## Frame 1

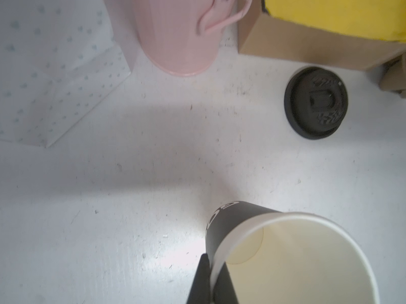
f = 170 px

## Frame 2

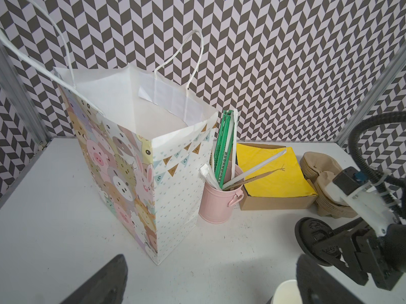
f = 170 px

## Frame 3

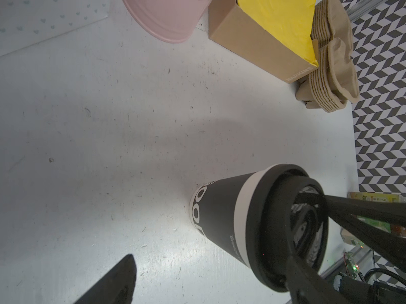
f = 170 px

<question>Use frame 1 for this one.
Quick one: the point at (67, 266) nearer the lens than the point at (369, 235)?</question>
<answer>Yes.</answer>
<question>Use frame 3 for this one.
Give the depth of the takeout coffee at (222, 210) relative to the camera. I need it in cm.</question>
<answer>13.6 centimetres from the camera.</answer>
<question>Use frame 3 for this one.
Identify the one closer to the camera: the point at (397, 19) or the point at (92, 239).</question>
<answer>The point at (92, 239), by the look of it.</answer>
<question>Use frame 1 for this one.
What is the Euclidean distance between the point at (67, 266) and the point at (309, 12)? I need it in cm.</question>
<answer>About 35.6 centimetres, straight-line.</answer>
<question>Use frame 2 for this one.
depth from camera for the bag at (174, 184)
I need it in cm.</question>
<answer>23.0 centimetres.</answer>
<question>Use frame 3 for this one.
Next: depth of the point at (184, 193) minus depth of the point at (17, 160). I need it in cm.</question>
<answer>6.9 centimetres.</answer>
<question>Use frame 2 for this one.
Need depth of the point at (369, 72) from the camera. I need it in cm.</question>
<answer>Maybe 64.6 centimetres.</answer>
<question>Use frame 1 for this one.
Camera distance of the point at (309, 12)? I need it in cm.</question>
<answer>That's 19.0 centimetres.</answer>
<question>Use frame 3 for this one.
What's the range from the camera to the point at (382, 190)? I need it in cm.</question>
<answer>Depth: 55.3 centimetres.</answer>
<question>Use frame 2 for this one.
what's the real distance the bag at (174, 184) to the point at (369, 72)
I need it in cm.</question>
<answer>Roughly 84.5 centimetres.</answer>
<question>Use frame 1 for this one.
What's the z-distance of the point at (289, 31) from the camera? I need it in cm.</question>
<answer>Close to 19.2 centimetres.</answer>
